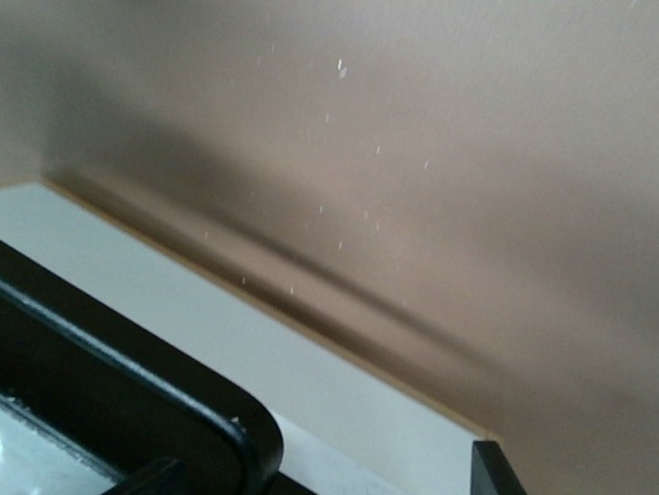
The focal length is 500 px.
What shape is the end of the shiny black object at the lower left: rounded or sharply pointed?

rounded

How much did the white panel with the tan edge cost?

I can't tell what the panel cost from a photo.

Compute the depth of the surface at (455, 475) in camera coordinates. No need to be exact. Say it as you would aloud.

nine inches

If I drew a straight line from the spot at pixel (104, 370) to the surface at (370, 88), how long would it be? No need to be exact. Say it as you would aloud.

seven inches

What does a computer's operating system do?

It manages the computer's hardware and lets other programs run on it.

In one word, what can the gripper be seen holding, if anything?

Nothing

